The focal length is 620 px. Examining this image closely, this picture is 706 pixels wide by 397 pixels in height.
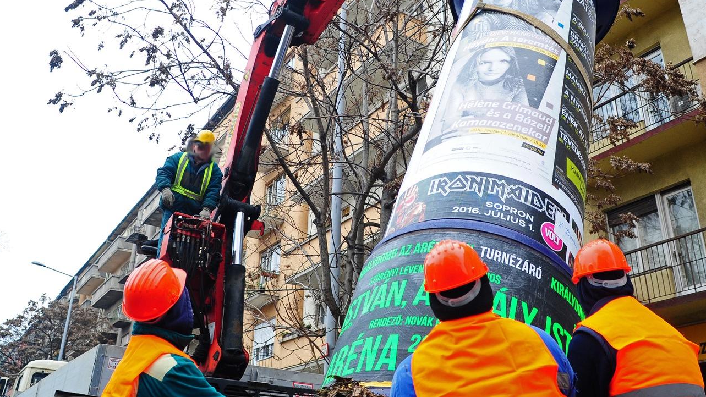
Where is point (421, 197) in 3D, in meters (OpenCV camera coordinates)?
(0.41, -0.01, 3.65)

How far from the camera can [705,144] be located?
1186cm

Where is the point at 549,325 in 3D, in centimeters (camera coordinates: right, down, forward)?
(100, 65, 312)

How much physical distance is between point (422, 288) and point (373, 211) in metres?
13.5

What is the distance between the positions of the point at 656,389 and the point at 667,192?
1142 cm

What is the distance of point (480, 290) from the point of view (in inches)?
85.4

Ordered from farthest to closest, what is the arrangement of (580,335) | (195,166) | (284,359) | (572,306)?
(284,359)
(195,166)
(572,306)
(580,335)

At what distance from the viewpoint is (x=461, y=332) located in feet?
6.84

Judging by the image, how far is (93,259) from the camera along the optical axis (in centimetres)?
5472

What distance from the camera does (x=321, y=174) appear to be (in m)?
12.2

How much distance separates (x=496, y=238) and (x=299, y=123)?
6.56 m

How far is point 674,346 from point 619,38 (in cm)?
1351

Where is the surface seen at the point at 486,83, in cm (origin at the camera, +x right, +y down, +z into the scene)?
(87, -75, 398)

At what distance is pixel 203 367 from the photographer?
5344mm

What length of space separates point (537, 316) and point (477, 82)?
1.66m

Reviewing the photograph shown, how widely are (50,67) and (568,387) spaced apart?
6.86 meters

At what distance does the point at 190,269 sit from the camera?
17.4 feet

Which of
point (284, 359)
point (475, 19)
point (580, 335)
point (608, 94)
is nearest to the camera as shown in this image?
point (580, 335)

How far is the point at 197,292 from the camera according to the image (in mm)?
5465

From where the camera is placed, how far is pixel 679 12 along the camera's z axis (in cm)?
1294

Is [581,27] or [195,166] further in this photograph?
[195,166]

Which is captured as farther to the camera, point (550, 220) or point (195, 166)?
point (195, 166)

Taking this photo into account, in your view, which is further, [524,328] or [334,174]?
[334,174]
